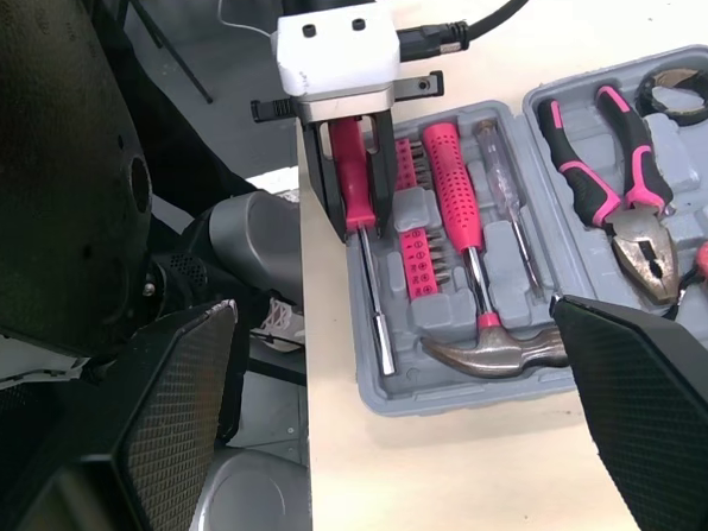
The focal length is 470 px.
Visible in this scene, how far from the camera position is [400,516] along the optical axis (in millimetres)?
226

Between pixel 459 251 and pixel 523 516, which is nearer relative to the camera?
pixel 523 516

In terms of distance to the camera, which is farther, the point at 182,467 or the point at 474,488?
the point at 474,488

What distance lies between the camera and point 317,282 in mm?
304

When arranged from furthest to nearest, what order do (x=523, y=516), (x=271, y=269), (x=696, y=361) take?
(x=271, y=269) > (x=523, y=516) > (x=696, y=361)

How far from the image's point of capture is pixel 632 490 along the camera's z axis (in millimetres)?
75

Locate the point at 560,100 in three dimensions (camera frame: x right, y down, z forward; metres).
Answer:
(0.136, -0.109, 0.311)

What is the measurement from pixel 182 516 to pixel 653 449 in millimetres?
71

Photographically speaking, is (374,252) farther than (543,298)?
Yes

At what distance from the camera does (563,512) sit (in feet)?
0.688

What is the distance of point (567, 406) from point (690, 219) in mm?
121

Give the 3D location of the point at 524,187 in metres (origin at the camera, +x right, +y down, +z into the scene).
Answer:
(0.100, -0.046, 0.277)

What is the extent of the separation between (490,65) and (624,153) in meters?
0.131

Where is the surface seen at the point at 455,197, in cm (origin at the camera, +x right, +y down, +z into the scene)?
(6.2, -4.1, 28.6)

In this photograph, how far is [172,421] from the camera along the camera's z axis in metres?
0.068

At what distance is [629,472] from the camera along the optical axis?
7.5 cm

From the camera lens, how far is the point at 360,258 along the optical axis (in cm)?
28.3

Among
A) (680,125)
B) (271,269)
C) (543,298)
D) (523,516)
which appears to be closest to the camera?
(523,516)

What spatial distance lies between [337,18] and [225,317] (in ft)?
0.470

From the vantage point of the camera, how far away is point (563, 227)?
26.1 centimetres

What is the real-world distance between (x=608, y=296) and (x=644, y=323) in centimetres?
18.6

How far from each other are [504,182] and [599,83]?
0.321 ft

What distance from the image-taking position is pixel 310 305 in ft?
0.973
